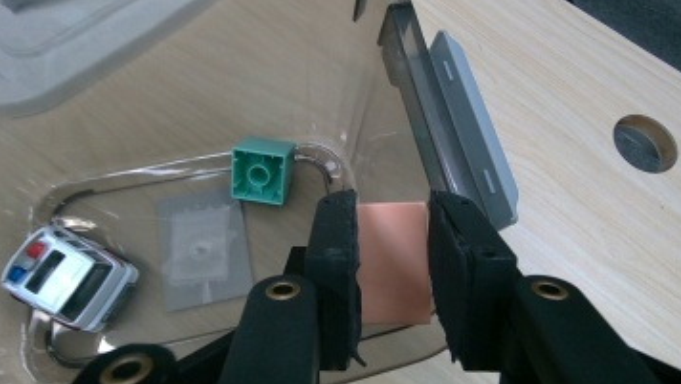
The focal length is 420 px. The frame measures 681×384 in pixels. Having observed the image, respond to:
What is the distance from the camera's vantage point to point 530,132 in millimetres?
300

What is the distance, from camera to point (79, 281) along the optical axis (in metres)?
0.204

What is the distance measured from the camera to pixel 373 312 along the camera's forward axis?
10.3 centimetres

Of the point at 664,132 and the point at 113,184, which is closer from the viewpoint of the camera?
the point at 113,184

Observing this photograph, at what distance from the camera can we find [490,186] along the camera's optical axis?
0.159 metres

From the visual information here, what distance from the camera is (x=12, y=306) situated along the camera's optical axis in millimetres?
239

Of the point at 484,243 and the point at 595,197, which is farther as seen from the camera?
the point at 595,197

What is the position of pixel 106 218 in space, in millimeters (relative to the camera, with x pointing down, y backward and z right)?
(16, -258, -143)

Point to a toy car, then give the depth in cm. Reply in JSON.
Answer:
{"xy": [69, 279], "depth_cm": 20.4}

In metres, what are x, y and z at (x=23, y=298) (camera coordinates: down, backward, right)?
(0.051, -0.201, -0.150)

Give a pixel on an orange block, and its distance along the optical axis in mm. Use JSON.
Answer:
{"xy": [395, 264], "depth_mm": 107}

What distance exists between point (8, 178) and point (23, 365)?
116mm

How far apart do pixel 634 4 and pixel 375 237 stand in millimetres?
1565

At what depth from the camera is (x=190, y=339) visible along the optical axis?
23.5cm

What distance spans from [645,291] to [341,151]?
0.220m

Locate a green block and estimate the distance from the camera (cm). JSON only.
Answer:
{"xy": [264, 170], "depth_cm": 25.6}

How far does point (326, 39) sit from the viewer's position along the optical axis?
32.1cm

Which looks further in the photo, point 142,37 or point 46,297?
point 142,37

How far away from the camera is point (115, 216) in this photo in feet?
0.849

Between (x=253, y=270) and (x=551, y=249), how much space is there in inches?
7.57
